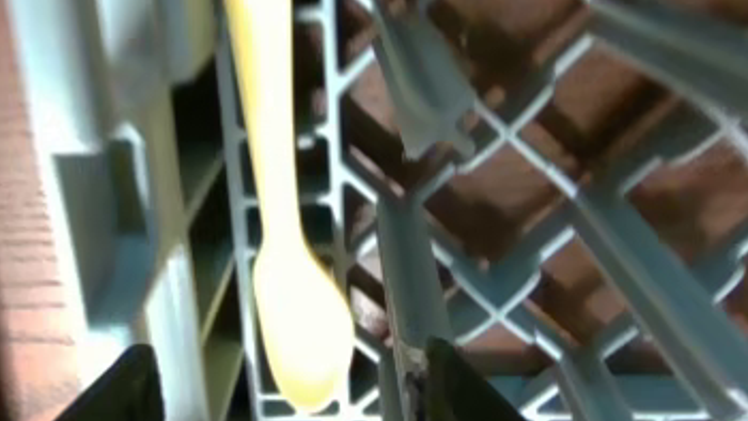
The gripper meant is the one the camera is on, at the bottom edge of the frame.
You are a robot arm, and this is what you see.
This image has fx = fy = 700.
**Work out how far the gripper fingertips are from the yellow spoon.
a: 2.5 inches b: 4.2 inches**
b

